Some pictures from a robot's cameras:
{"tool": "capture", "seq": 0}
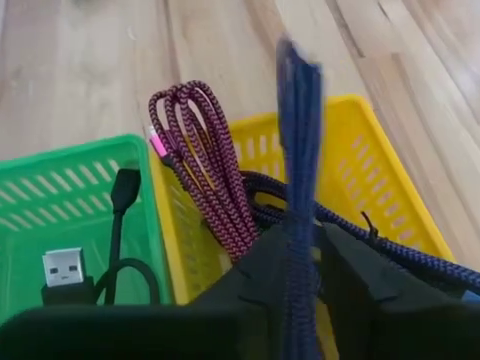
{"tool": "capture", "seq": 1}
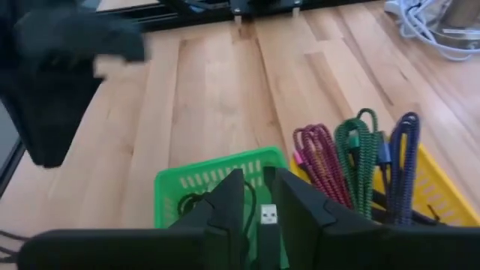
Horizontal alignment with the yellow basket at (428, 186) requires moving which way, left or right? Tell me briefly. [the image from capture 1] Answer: Right for the yellow basket at (428, 186).
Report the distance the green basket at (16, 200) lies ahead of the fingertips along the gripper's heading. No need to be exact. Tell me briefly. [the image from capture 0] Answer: 6 centimeters.
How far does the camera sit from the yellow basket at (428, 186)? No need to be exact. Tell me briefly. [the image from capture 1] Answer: Somewhere near 19 centimeters.
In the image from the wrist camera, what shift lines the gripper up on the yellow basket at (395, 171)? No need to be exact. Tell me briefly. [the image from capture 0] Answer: Move 5 centimeters right and 1 centimeter up to align with the yellow basket at (395, 171).
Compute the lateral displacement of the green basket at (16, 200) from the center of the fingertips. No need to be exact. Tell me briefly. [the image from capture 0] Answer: About 14 centimeters left.
